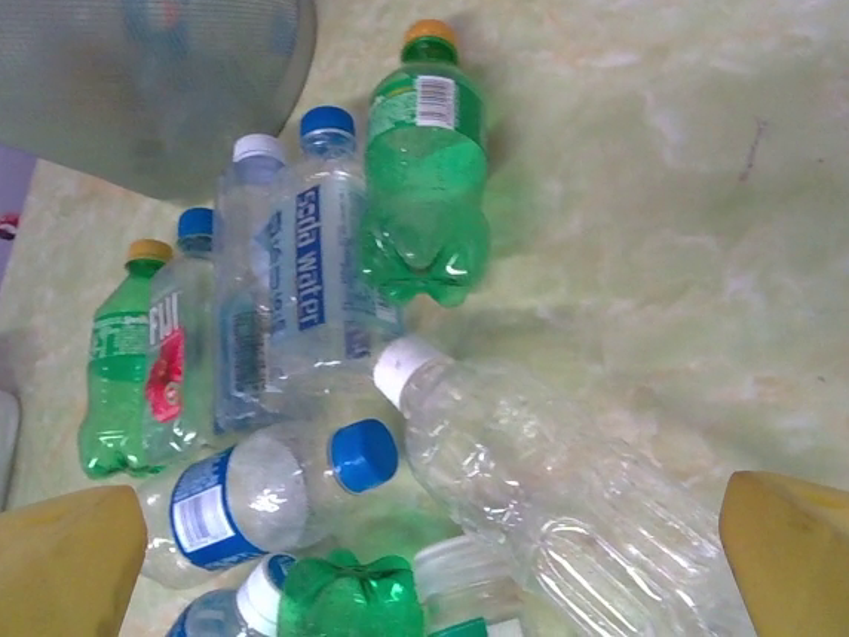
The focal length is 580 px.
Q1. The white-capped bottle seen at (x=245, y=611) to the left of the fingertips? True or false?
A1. True

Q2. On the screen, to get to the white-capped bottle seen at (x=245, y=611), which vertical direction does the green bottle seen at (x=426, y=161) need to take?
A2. Down

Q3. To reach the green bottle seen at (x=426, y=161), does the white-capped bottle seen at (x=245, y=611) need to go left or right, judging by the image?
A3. Right

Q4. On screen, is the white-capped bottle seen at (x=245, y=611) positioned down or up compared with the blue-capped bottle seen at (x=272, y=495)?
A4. Down

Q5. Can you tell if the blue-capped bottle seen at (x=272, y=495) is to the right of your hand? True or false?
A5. False

